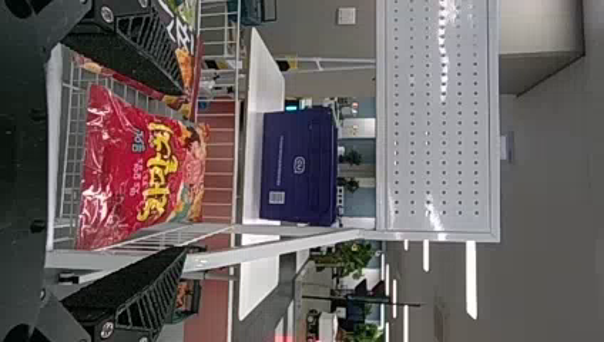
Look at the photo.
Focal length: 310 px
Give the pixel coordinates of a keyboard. The camera can't see the keyboard from here.
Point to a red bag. <134, 167>
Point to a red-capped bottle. I don't see any red-capped bottle in this image.
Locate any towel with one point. I can't find the towel in this picture.
